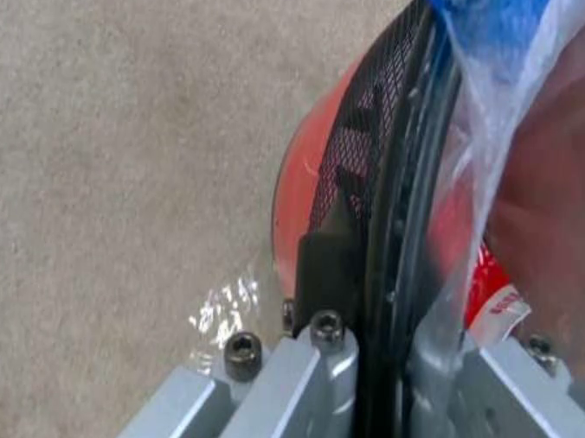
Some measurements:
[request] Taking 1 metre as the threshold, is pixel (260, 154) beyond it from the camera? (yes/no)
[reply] no
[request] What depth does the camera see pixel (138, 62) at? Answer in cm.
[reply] 42.1
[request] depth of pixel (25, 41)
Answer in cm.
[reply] 40.3
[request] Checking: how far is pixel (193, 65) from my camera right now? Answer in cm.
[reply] 43.3
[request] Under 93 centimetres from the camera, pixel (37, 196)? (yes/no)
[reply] yes
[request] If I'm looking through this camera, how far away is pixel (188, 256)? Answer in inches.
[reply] 15.6
